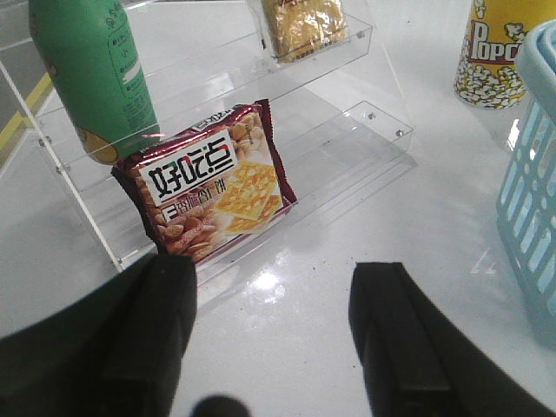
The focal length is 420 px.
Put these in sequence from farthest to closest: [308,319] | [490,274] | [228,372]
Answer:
[490,274], [308,319], [228,372]

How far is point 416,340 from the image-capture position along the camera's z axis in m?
0.08

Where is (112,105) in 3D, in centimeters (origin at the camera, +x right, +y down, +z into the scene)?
(-12.4, -6.3, 32.0)

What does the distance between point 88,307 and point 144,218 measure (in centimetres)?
26.9

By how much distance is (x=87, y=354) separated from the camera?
0.238 feet

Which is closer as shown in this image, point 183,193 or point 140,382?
point 140,382

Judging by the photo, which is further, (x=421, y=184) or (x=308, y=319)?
(x=421, y=184)

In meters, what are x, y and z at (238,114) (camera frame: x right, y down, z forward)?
(-0.034, -0.064, 0.361)

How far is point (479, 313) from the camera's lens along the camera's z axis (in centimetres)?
36.8

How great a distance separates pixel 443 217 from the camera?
0.44 metres

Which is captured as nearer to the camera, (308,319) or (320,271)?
(308,319)

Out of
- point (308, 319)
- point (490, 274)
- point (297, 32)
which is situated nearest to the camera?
point (308, 319)

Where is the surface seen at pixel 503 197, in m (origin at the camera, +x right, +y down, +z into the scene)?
(0.217, 0.008, 0.415)

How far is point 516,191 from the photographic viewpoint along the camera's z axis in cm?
38.1

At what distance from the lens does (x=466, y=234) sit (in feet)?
1.40

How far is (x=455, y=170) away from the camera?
1.599 feet

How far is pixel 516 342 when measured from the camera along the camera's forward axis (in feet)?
1.14

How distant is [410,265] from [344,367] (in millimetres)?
118

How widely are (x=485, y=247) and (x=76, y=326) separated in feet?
1.35

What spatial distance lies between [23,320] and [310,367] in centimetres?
25.3

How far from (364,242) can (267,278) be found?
10.3 cm

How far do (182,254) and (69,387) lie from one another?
0.30 metres

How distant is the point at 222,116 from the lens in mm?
362
